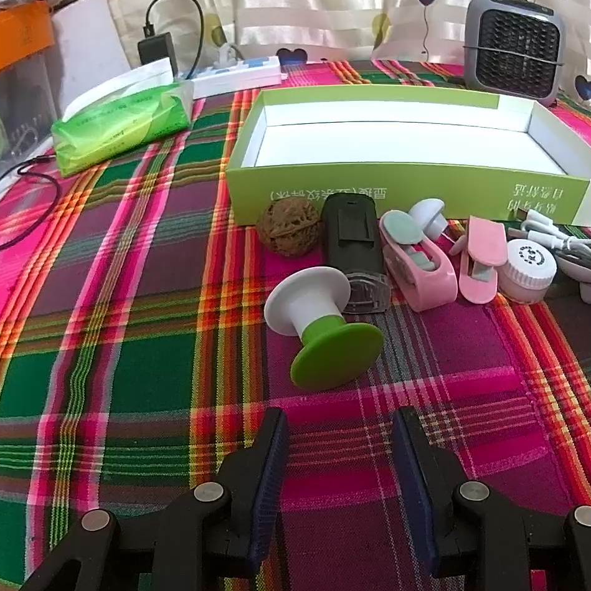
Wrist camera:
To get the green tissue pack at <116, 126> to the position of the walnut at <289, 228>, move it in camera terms 0.179 m to the right, 0.134 m down and 0.104 m back.
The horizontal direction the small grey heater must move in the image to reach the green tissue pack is left.
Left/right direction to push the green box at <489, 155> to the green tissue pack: left.
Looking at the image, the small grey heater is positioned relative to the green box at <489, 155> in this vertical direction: up.
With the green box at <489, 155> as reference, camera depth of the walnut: closer.
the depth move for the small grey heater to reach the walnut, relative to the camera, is closer
